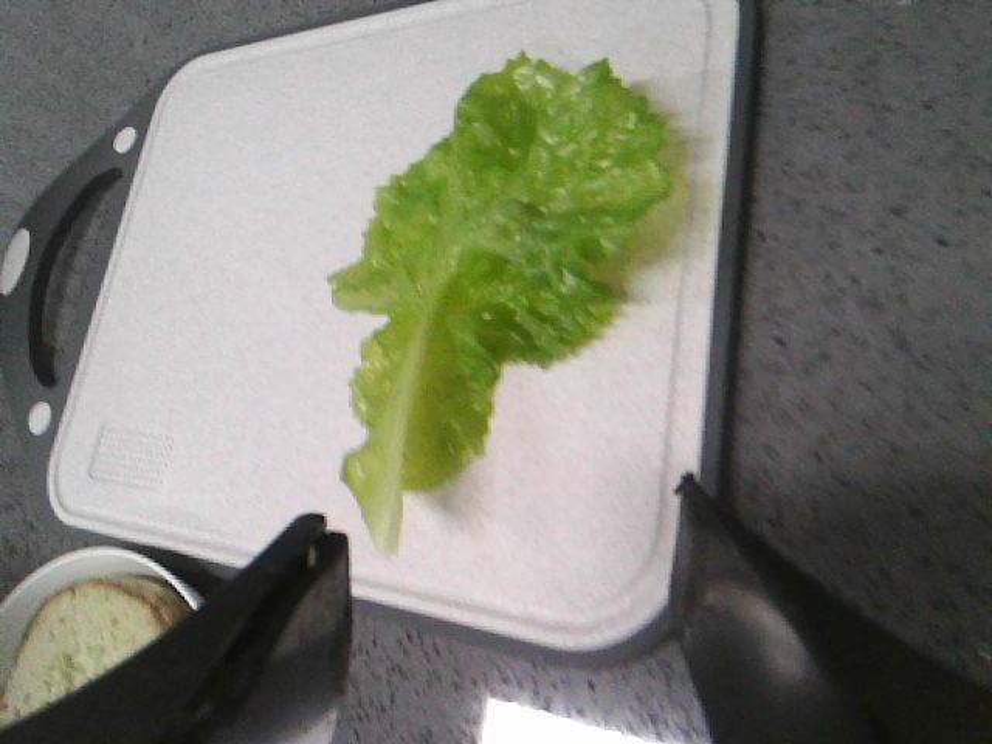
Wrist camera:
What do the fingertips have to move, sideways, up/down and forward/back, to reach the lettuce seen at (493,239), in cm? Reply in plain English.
Roughly 0.3 cm to the left, 2.0 cm up and 14.0 cm forward.
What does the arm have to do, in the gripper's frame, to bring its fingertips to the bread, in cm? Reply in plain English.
Move 14.5 cm to the left, 11.6 cm down and 12.7 cm forward.
